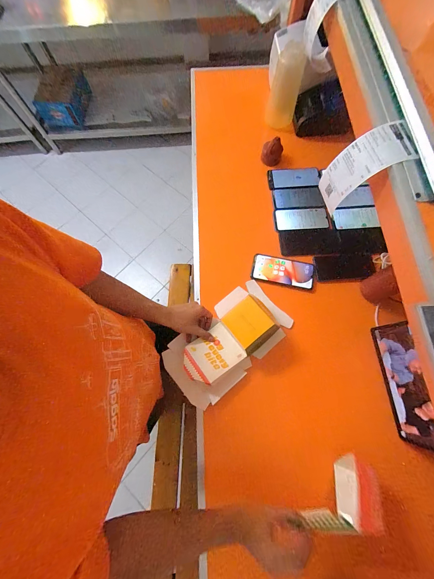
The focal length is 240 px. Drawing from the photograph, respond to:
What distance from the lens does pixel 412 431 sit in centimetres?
50.8

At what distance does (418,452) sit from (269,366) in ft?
1.131

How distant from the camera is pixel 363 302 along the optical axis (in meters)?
0.639

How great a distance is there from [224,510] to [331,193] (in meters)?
0.619

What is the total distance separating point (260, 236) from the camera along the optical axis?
3.549ft

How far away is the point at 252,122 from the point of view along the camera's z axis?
1170mm

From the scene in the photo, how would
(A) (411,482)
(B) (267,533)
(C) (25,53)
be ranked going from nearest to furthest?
(B) (267,533)
(A) (411,482)
(C) (25,53)

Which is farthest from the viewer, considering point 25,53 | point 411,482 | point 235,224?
point 25,53

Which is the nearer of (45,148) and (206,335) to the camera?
(206,335)

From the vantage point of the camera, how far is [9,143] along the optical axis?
1.586 m

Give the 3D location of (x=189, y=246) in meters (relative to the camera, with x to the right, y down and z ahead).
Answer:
(-0.183, -0.296, 1.625)

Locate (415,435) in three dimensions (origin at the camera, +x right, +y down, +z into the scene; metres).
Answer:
(0.412, 0.302, 0.504)

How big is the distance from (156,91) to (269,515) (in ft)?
6.966

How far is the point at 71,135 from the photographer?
163.5cm

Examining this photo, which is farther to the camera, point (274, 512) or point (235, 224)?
point (235, 224)

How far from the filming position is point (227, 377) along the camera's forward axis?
0.579 m

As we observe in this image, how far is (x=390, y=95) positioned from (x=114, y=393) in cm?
75.8

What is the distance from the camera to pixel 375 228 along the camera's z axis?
2.204ft

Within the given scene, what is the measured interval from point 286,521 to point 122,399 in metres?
0.362

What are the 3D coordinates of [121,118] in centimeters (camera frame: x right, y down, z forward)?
(-69.1, -123.4, 171.3)

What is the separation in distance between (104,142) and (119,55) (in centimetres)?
53.0

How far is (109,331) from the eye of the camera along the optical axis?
334 millimetres
